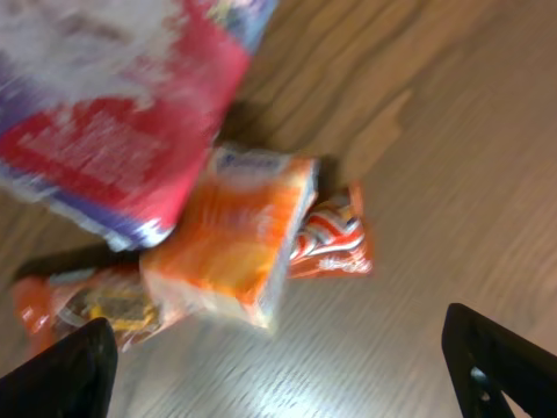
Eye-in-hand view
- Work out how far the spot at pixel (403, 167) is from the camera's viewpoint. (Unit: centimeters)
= 23.7
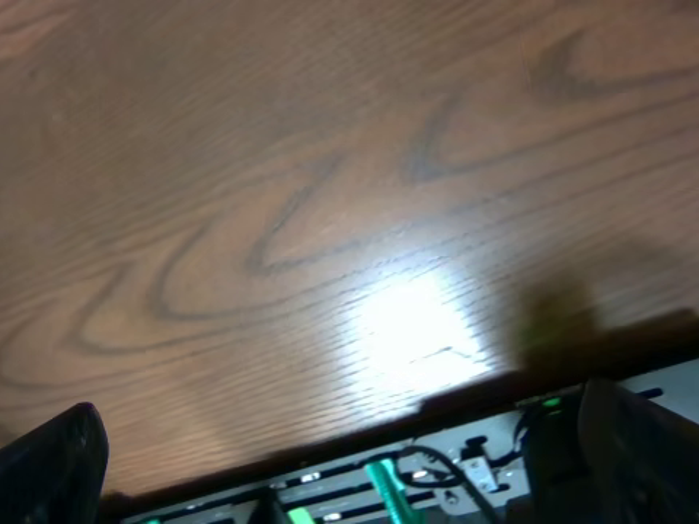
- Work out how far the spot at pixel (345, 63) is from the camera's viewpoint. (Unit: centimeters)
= 30.7
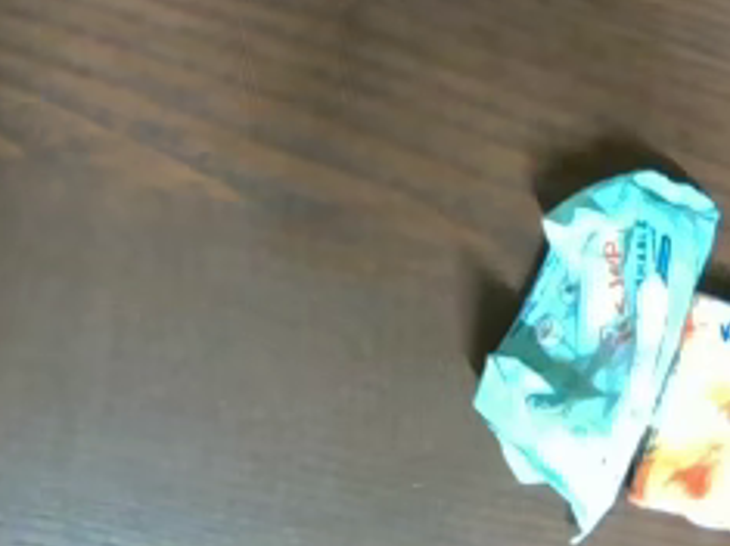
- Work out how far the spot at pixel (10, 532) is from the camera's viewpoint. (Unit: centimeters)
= 33.1
